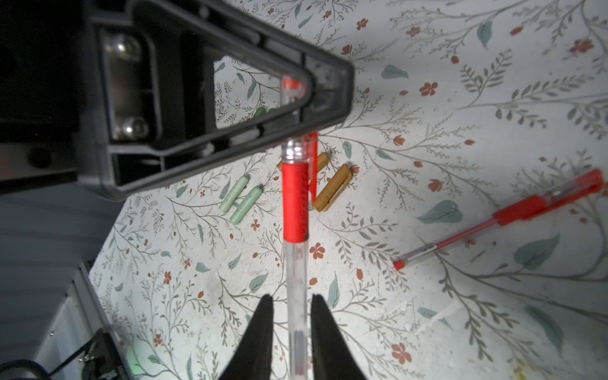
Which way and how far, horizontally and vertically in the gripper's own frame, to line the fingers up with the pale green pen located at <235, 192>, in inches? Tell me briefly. Go 3.4 in left and 2.1 in down.
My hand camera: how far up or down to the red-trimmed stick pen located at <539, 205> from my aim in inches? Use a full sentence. Relative to where the jaws point in the wrist view, the red-trimmed stick pen located at <539, 205> is 0.3 in up.
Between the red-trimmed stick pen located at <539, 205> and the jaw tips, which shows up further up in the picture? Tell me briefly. The red-trimmed stick pen located at <539, 205> is further up in the picture.
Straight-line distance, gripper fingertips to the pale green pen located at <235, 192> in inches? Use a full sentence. The gap from the gripper tips to the pale green pen located at <235, 192> is around 9.0 in.
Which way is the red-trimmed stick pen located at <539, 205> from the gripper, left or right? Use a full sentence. Measured against the claw, the red-trimmed stick pen located at <539, 205> lies right.
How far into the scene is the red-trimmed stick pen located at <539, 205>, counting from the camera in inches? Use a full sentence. The red-trimmed stick pen located at <539, 205> sits 6.1 in from the camera.
